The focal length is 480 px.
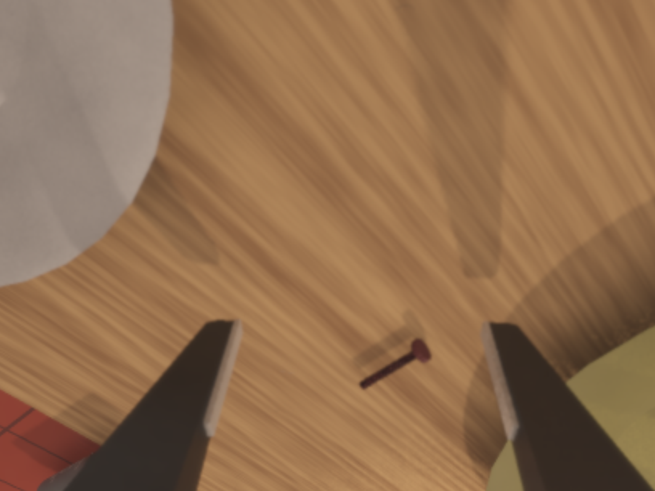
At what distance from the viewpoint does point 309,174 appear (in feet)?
0.37

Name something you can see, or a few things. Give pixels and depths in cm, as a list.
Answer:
- bolt (418, 352): 13.2 cm

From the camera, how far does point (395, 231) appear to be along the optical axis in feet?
0.39

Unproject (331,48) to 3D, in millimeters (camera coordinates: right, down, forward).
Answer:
(1, -39, 96)

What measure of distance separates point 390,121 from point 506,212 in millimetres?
36

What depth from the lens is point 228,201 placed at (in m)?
0.12

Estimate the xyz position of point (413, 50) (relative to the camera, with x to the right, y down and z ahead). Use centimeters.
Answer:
(1.7, -3.9, 9.5)

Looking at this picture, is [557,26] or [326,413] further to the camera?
[326,413]

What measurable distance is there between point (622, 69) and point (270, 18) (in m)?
0.07

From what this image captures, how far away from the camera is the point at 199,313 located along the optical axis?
0.14m

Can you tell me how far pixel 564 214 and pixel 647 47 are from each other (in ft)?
0.12

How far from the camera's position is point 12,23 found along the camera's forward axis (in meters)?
0.10

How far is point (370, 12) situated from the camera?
9.2 cm

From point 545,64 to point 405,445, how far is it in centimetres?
13.0

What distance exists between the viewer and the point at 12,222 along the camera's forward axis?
11.0 centimetres

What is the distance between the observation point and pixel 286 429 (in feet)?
0.55
